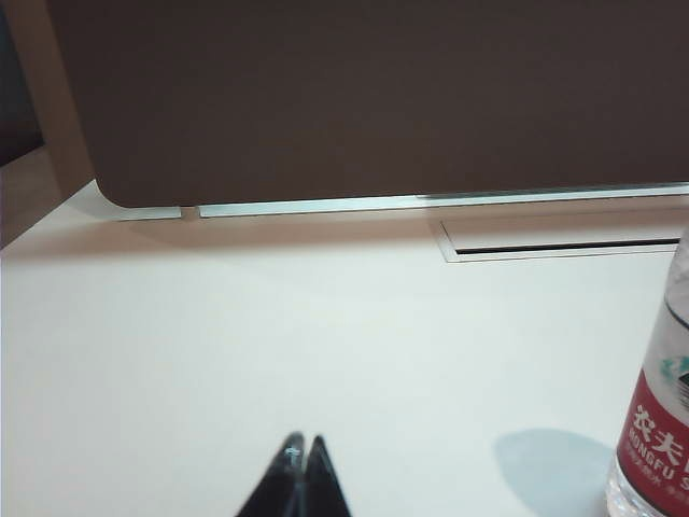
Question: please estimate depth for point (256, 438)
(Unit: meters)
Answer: 0.308 meters

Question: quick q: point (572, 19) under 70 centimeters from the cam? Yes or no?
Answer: yes

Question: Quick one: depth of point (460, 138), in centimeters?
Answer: 57.7 centimeters

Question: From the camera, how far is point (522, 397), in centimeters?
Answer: 32.8 centimeters

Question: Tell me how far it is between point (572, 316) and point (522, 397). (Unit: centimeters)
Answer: 11.6 centimeters

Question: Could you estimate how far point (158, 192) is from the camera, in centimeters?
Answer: 60.0 centimeters

